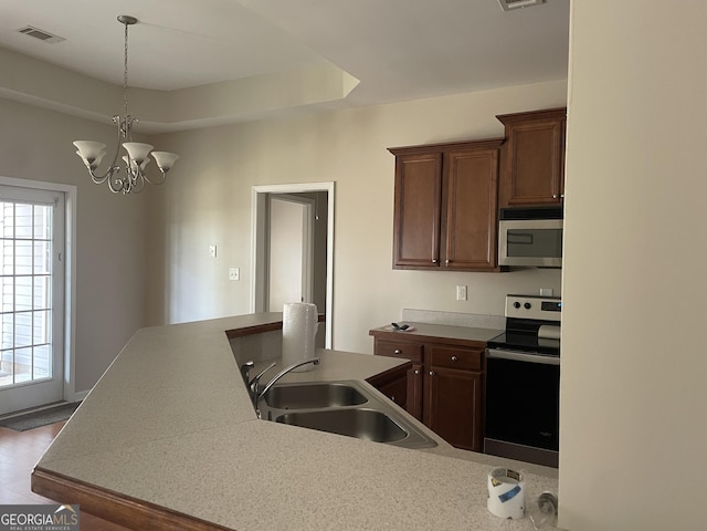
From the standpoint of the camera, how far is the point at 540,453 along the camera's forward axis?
128 inches

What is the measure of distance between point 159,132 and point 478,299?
372 centimetres

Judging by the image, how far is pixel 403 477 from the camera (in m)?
1.05

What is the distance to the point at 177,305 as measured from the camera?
5539 mm

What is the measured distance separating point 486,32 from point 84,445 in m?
2.81

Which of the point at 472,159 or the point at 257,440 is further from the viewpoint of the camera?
the point at 472,159

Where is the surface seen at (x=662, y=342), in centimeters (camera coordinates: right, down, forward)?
(45, 11, 78)

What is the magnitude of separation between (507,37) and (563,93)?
0.87 meters

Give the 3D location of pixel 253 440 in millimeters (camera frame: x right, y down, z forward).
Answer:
(-234, 410, 1242)

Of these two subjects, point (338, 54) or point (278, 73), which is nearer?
point (338, 54)

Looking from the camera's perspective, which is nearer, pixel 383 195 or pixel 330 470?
pixel 330 470

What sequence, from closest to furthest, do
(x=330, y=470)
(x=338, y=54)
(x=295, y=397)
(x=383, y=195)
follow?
(x=330, y=470), (x=295, y=397), (x=338, y=54), (x=383, y=195)

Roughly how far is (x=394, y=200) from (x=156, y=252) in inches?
116

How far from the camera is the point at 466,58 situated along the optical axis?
132 inches

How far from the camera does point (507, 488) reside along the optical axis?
0.89m

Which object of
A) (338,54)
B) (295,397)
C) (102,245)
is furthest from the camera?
(102,245)

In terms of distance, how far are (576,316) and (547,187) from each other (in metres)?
2.79

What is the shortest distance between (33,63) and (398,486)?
4.71 metres

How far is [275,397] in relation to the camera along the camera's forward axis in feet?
7.50

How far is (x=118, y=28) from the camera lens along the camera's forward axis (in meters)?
3.66

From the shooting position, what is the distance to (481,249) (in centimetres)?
367

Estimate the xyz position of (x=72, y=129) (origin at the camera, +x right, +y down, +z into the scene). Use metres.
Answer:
(-2.59, -1.25, 4.88)

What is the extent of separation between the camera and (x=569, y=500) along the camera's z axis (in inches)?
33.2
